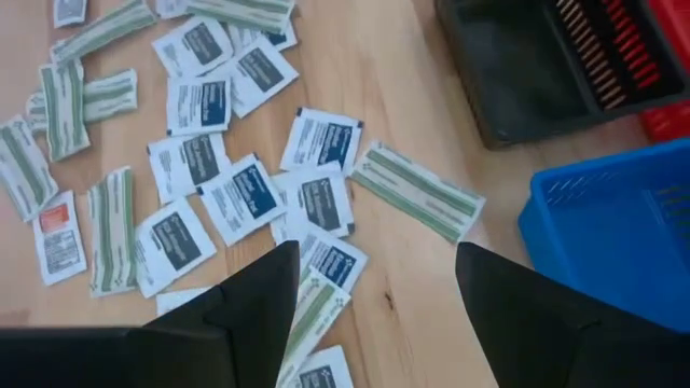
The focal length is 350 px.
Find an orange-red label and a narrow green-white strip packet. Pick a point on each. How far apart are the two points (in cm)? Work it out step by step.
Orange-red label: at (56, 216), depth ~ 25.3 cm
Narrow green-white strip packet: at (408, 186), depth ~ 24.2 cm
Difference in the image plane ~ 25.5 cm
Depth difference = 25.3 - 24.2 = 1.1 cm
Distance = sqrt(difference in the image plane**2 + depth difference**2) = sqrt(25.5**2 + 1.1**2) = 25.5 cm
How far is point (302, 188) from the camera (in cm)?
24.6
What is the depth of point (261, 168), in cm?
25.1
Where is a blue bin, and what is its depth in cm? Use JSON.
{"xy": [605, 221], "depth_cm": 22.6}
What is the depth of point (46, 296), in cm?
23.8
